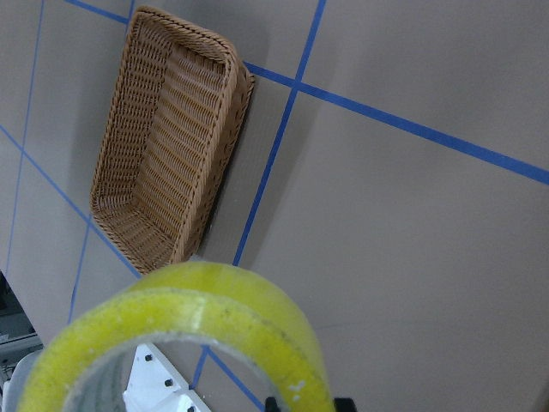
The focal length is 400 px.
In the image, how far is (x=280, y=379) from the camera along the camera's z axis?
0.114 m

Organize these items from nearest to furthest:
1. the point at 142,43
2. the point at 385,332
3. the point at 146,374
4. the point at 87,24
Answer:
1. the point at 385,332
2. the point at 142,43
3. the point at 146,374
4. the point at 87,24

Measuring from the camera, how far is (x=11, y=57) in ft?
3.536

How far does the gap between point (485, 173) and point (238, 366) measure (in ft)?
1.300

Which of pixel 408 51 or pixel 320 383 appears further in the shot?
pixel 408 51

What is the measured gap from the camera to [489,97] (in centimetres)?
33.6

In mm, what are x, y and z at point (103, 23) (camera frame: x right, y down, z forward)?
(-326, -344, 751)

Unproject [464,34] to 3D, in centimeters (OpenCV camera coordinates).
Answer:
(16.7, -15.0, 34.7)

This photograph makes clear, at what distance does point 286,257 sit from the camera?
48.2 centimetres

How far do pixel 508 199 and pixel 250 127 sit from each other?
0.306 m

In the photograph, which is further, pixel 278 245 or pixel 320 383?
pixel 278 245

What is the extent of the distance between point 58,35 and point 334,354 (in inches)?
34.96

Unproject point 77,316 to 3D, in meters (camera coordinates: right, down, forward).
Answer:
(-0.427, 0.242, 0.857)

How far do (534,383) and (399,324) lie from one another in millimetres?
117

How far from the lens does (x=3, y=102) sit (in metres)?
1.125

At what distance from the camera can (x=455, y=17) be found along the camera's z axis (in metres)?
0.352

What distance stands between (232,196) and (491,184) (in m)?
0.316

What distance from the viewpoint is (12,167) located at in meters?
1.094

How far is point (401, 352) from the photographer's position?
0.392 metres

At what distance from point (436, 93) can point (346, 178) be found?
12.0 centimetres

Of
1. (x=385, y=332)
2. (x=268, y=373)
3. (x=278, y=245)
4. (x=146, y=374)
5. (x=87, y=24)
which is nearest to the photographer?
(x=268, y=373)

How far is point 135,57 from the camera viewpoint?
586mm

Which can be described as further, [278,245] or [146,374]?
[146,374]
